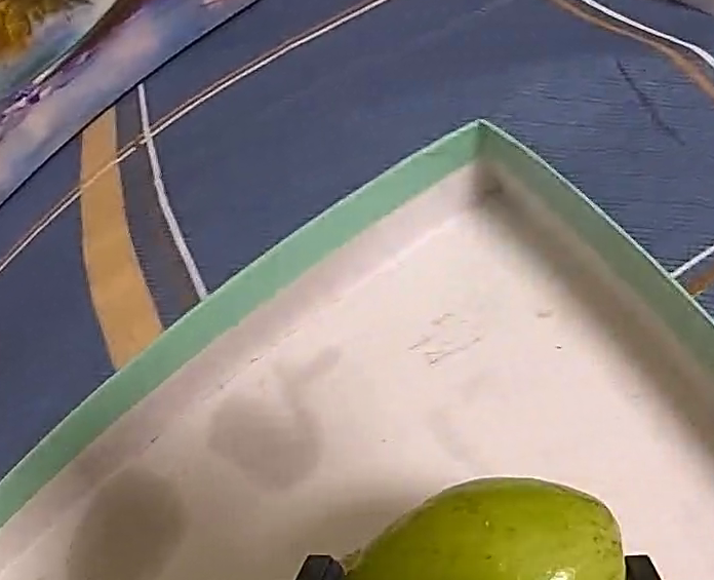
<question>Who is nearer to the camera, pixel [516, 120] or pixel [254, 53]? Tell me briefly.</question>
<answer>Pixel [516, 120].</answer>
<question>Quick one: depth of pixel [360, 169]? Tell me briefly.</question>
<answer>23.4 cm from the camera.</answer>
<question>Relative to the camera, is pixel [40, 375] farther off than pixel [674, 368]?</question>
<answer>yes</answer>
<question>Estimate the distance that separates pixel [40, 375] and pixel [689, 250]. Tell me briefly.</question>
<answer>About 25.7 cm.</answer>
